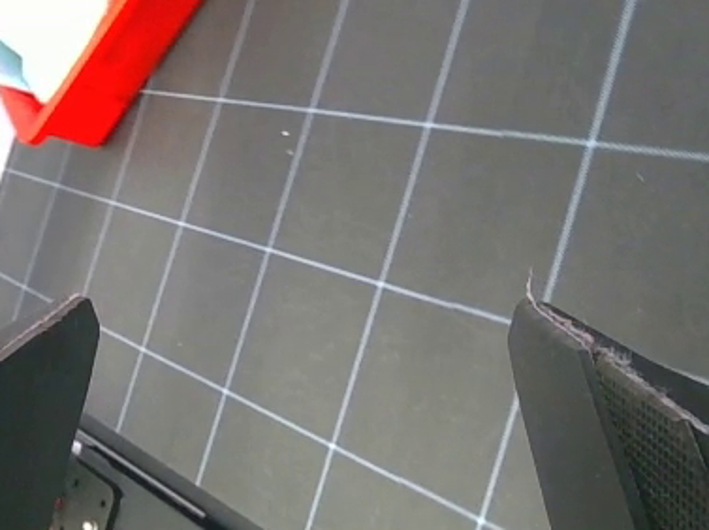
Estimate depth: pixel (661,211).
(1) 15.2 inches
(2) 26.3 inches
1
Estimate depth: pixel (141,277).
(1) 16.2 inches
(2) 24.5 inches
2
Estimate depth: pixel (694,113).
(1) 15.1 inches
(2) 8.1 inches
1
